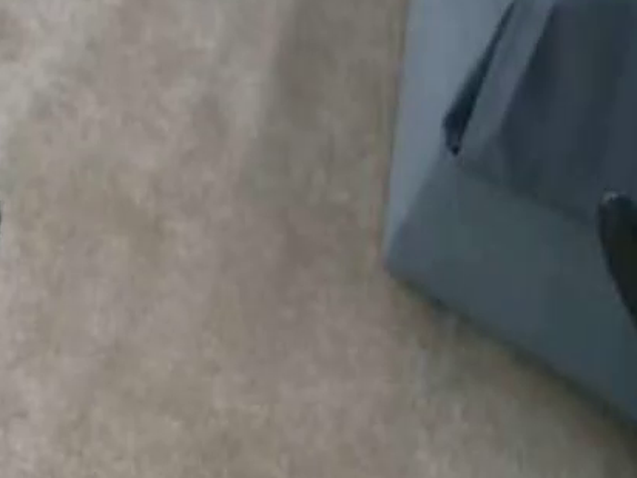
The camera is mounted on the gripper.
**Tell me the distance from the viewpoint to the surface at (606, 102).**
Roughly 42.4 cm

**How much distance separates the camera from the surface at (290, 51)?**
Roughly 73.0 cm

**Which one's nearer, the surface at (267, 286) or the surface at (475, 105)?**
The surface at (475, 105)

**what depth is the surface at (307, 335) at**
Roughly 52.8 cm

